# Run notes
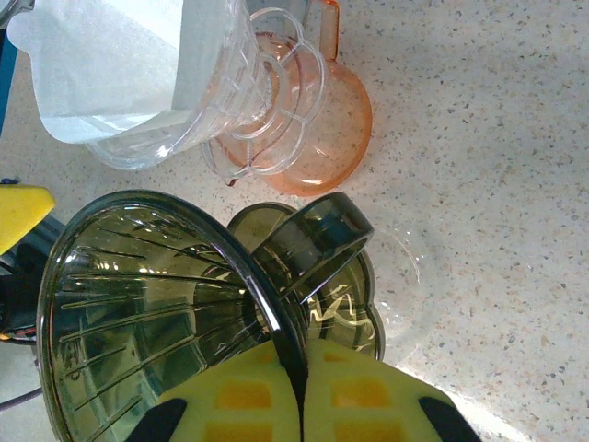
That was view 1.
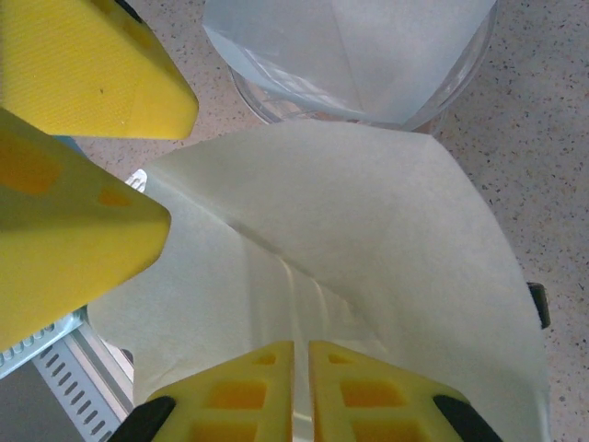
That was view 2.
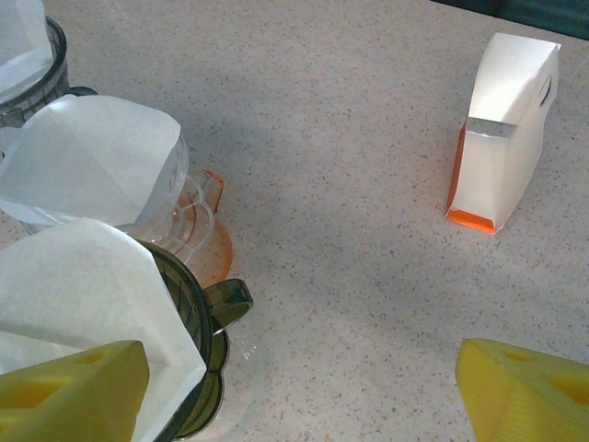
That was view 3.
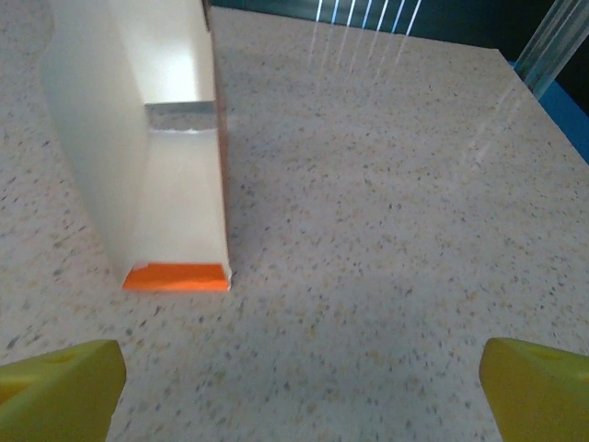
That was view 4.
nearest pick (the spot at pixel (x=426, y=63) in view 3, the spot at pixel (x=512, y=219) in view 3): the spot at pixel (x=512, y=219) in view 3
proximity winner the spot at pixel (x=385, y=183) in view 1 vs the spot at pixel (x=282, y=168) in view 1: the spot at pixel (x=282, y=168) in view 1
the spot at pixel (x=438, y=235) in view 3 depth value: 37 cm
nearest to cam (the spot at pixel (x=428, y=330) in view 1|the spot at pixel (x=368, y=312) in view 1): the spot at pixel (x=368, y=312) in view 1
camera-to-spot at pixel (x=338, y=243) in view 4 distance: 22 cm
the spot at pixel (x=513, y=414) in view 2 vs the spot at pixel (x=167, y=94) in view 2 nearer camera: the spot at pixel (x=513, y=414) in view 2
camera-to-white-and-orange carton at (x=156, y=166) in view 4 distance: 23 cm
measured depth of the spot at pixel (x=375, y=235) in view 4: 23 cm
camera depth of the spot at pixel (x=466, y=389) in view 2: 9 cm
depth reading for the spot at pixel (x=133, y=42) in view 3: 52 cm
